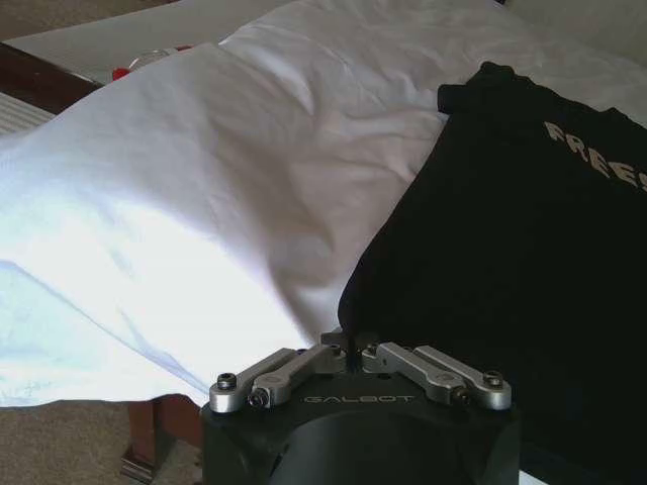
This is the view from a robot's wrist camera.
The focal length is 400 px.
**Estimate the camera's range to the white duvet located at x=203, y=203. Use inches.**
10.0in

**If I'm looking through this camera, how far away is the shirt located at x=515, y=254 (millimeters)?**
334mm

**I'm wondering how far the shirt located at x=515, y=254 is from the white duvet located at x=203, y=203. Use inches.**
10.0in

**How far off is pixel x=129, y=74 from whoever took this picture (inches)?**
12.2in

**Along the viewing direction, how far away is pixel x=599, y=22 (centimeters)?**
295.6cm

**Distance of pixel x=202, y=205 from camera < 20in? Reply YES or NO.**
YES

